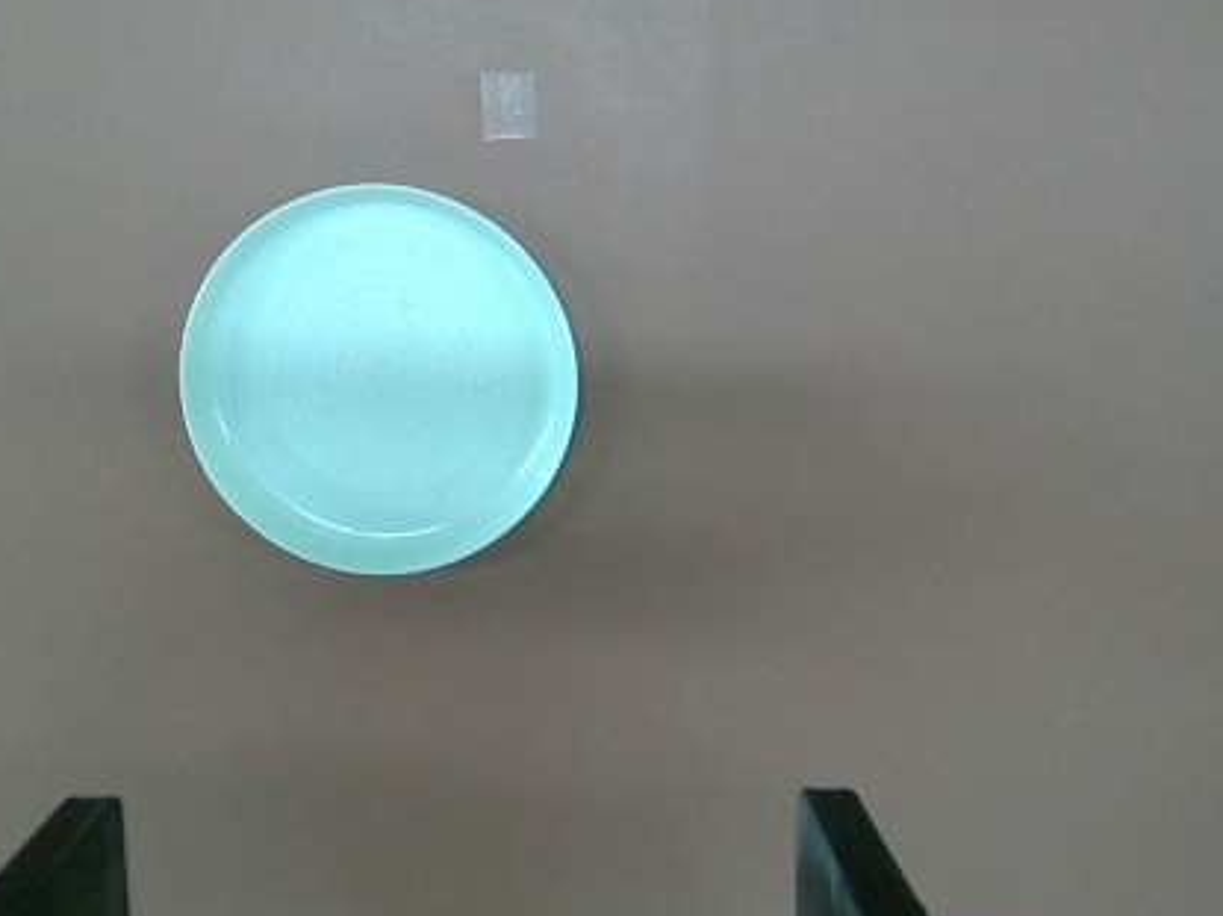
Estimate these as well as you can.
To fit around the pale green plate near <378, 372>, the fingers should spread 7.3 inches.
